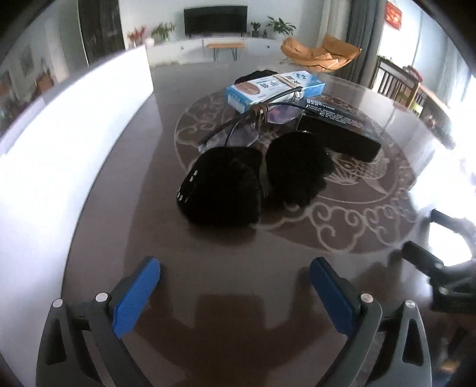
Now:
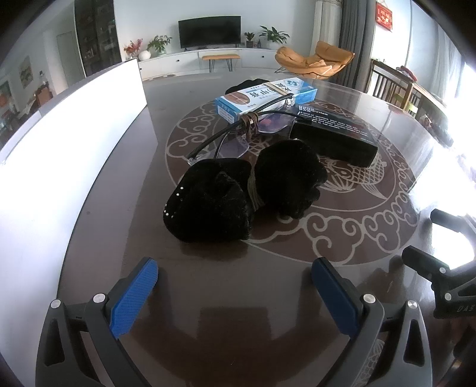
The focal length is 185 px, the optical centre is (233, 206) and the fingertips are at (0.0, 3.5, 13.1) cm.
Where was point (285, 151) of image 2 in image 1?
[295, 143]
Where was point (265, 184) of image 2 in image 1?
[275, 173]
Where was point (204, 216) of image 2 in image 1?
[216, 199]
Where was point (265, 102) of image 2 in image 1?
[275, 94]
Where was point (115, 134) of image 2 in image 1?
[122, 119]
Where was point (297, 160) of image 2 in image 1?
[306, 151]
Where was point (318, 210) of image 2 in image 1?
[323, 200]
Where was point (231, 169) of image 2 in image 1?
[244, 157]
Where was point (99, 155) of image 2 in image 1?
[105, 140]
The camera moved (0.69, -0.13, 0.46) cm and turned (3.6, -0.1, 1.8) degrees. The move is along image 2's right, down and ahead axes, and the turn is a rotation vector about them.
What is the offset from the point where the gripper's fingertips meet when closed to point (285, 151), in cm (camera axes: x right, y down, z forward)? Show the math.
Same point in image 1: (295, 143)
Lens distortion: small
With the camera's turn undone = (295, 143) rotated by (-3.6, 0.1, -1.8) degrees = (292, 154)
Disparity in x = 292 - 285 = 7 px, too small to triangulate
Estimated depth ≈ 12.1 cm
Right of the camera ≈ 3.6 cm
Down from the camera ≈ -3.8 cm
From the fingertips = (right, down, depth) - fingertips = (3.6, -3.8, 12.1) - (0.0, 3.5, 13.1) = (3.6, -7.3, -1.0) cm
Between the fingers? no
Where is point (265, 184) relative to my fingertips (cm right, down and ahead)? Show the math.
Same point in image 1: (275, 173)
Lens distortion: small
With the camera's turn undone = (275, 173) rotated by (-3.6, 0.1, -1.8) degrees = (274, 184)
Disparity in x = 274 - 265 = 9 px, too small to triangulate
Estimated depth ≈ 12.6 cm
Right of the camera = (x - centre x) * depth / focal length = (265 - 233) * 12.6 / 185 = 2.2 cm
Down from the camera = (y - centre y) * depth / focal length = (184 - 206) * 12.6 / 185 = -1.5 cm
From the fingertips = (right, down, depth) - fingertips = (2.2, -1.5, 12.6) - (0.0, 3.5, 13.1) = (2.2, -5.0, -0.5) cm
Between the fingers? no
